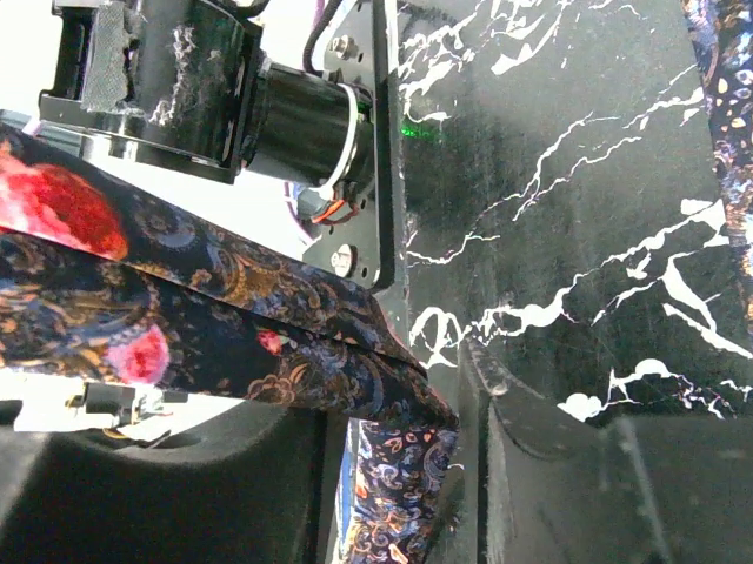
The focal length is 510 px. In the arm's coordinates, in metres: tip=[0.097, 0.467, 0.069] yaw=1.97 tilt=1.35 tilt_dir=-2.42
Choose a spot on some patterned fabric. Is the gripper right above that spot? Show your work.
Patterned fabric: at (93, 287)
Going straight down, the gripper lands at: (522, 362)
Offset right in the picture ≈ 0.053 m (measured parallel to the ground, though from here the point appears left of the landing spot)
Offset up in the picture ≈ -0.010 m (measured parallel to the ground, though from here the point appears above the landing spot)
Picture right, in the arm's axes = (cos(yaw), sin(yaw)) = (cos(1.97), sin(1.97)) = (-0.389, 0.921)
Picture up, in the arm's axes = (-sin(yaw), cos(yaw)) = (-0.921, -0.389)
Move = offset right × picture right + offset up × picture up = 0.053 × (-0.389, 0.921) + (-0.010) × (-0.921, -0.389) = (-0.011, 0.053) m
New position = tip + move = (0.097, 0.467) + (-0.011, 0.053) = (0.086, 0.520) m
Distance to move = √((-0.011)² + 0.053²) = 0.054 m
Lined up (within 0.02 m)? 0.054 ≥ 0.02, so no
